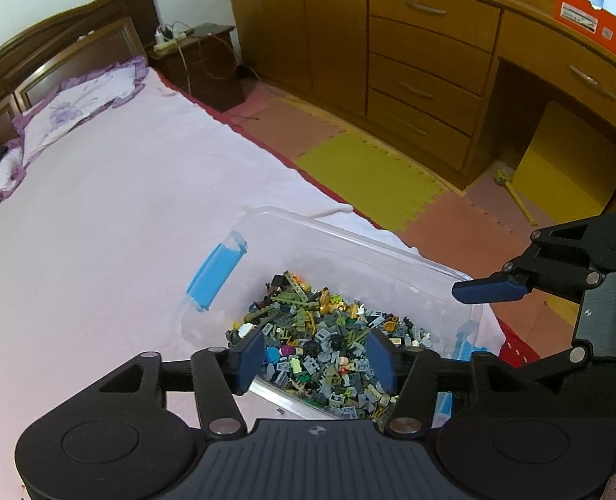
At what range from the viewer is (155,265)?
19.98 inches

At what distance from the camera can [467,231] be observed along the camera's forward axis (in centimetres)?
105.3

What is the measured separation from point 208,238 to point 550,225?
133.8cm

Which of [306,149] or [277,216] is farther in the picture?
[306,149]

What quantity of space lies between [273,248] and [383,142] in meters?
1.147

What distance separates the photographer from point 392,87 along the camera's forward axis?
109.5 cm

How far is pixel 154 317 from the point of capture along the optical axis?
1.459 ft

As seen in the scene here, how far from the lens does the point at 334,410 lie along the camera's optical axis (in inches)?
11.83

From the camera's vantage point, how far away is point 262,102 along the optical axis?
1.700 meters

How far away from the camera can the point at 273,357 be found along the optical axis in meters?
0.342

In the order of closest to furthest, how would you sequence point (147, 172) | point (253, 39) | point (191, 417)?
point (191, 417), point (147, 172), point (253, 39)

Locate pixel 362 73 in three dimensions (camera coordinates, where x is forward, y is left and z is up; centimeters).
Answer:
(116.1, -22.8, 77.0)

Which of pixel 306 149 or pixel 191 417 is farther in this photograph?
pixel 306 149

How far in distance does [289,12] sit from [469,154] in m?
1.113

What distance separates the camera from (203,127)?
785 millimetres

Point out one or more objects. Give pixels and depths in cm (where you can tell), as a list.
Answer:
- dark nightstand (203, 63): 134.5 cm
- clear plastic bin (351, 243)
- bed (104, 227): 59.3 cm

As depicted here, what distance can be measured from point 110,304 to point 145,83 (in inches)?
45.83

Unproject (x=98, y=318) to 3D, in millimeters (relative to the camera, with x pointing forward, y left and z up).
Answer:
(453, 382, -120)
